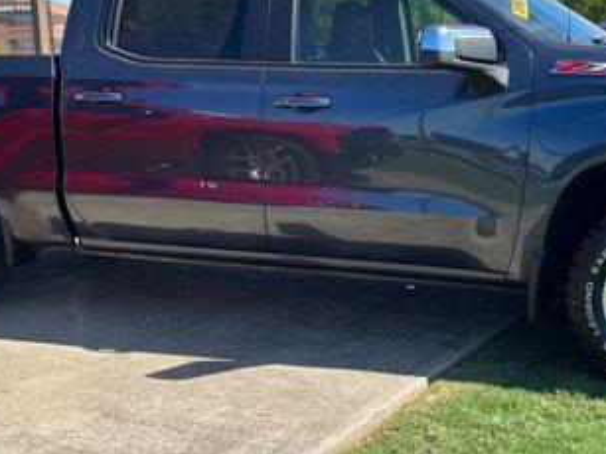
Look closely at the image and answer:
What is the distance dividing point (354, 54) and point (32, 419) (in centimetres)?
210

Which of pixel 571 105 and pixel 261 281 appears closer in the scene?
pixel 571 105

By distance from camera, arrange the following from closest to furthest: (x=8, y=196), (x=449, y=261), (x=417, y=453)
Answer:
(x=417, y=453)
(x=449, y=261)
(x=8, y=196)

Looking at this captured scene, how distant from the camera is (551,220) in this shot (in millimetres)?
3812

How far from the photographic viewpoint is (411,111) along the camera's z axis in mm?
3939

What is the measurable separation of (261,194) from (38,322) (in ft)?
5.23

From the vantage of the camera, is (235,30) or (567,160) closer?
(567,160)

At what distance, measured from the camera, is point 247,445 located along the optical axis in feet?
10.8

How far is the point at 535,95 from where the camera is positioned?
12.3 feet

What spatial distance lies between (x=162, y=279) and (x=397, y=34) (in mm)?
2449

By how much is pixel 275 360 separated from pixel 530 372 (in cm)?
115

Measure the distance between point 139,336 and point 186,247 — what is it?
0.52 metres

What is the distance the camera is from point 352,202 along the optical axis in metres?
4.09

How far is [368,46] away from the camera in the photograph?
4160mm

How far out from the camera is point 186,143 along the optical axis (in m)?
4.39

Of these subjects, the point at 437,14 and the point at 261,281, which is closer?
the point at 437,14

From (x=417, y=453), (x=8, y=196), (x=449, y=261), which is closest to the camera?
(x=417, y=453)

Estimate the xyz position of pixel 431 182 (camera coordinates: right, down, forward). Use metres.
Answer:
(0.57, -0.20, 3.95)

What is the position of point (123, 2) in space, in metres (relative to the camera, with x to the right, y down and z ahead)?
(-0.92, -1.15, 4.68)

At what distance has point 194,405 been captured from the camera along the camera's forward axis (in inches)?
146

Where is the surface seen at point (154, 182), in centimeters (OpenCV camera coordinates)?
(-73, -22, 450)

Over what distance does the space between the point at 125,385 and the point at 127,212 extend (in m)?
1.01

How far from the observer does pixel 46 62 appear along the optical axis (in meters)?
4.78
